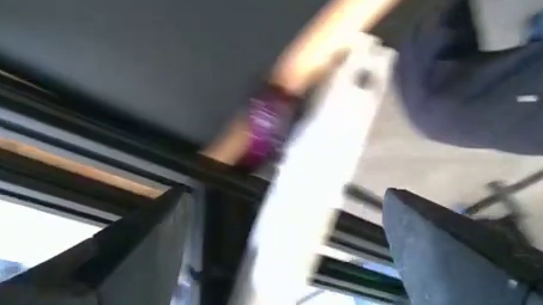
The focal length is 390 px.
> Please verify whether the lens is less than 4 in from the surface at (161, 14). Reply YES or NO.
NO
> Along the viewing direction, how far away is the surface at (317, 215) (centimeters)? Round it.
Approximately 18 cm
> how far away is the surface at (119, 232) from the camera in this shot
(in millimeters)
Approximately 76 mm
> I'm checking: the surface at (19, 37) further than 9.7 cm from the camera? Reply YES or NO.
YES
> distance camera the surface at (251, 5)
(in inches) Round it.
Approximately 6 in
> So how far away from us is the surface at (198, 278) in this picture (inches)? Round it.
Approximately 7 in
